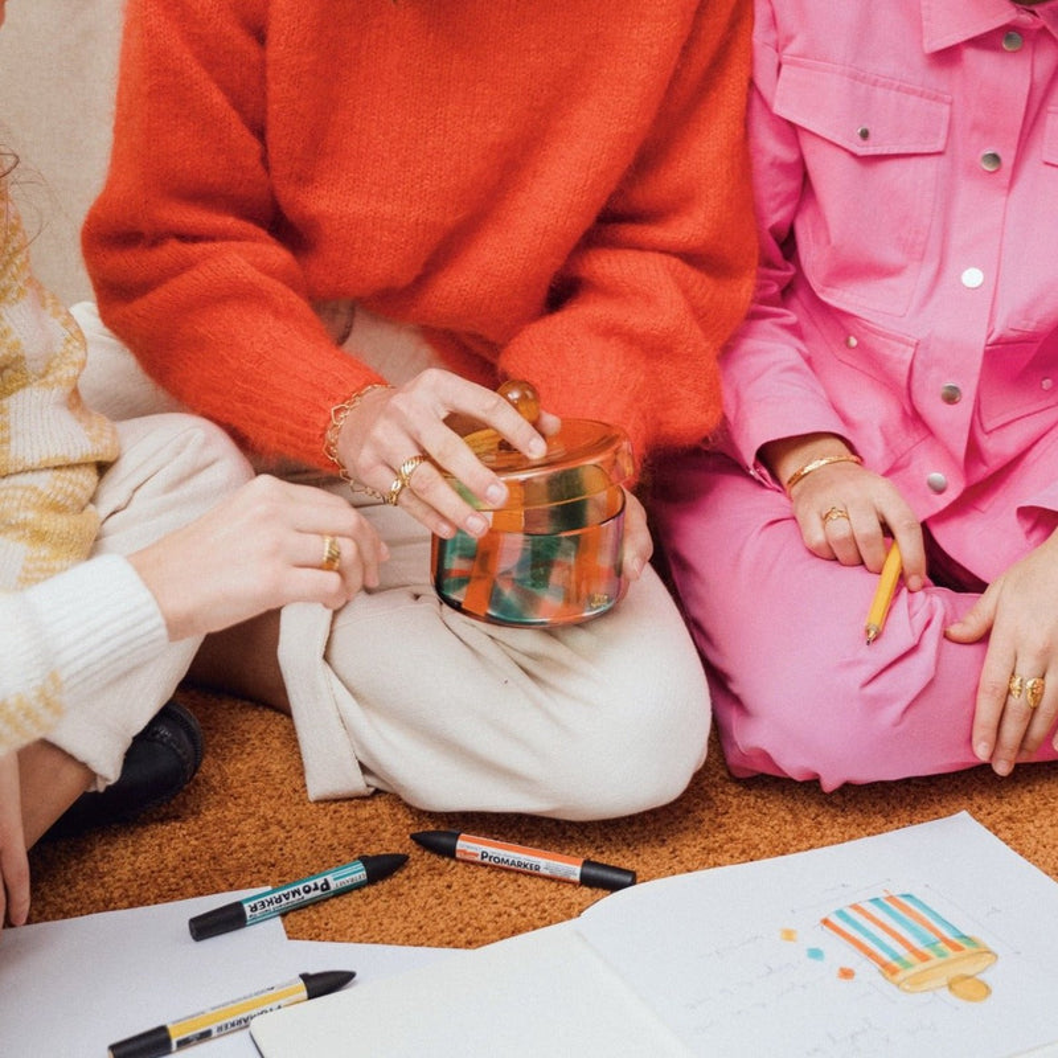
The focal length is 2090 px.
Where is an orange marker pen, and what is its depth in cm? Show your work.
Position in the image: (523, 860)
Endpoints: (411, 836), (634, 881)
Size in pixels = √((634 − 411)² + (881 − 836)²) = 227 px
Actual size ≈ 15.1 cm
Distance from the camera = focal length × actual size ÷ size in pixels = 2090 × 15.1 ÷ 227 = 139.0 cm
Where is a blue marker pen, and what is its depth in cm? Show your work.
Position in the image: (294, 895)
Endpoints: (191, 930), (405, 856)
Size in pixels = √((405 − 191)² + (930 − 856)²) = 226 px
Actual size ≈ 14.5 cm
Distance from the camera = focal length × actual size ÷ size in pixels = 2090 × 14.5 ÷ 226 = 134.1 cm
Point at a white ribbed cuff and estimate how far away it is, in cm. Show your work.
Position in the image: (97, 620)
Endpoints: (73, 566), (119, 672)
Size in pixels = √((119 − 73)² + (672 − 566)²) = 116 px
Actual size ≈ 6.5 cm
Distance from the camera = focal length × actual size ÷ size in pixels = 2090 × 6.5 ÷ 116 = 117.1 cm
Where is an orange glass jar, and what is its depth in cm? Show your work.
Position in the image: (542, 530)
Endpoints: (482, 618), (616, 427)
Size in pixels = √((616 − 482)² + (618 − 427)²) = 233 px
Actual size ≈ 15.1 cm
Distance from the camera = focal length × actual size ÷ size in pixels = 2090 × 15.1 ÷ 233 = 135.4 cm
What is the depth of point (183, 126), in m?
1.45
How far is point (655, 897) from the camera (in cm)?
130.7
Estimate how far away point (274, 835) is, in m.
1.44
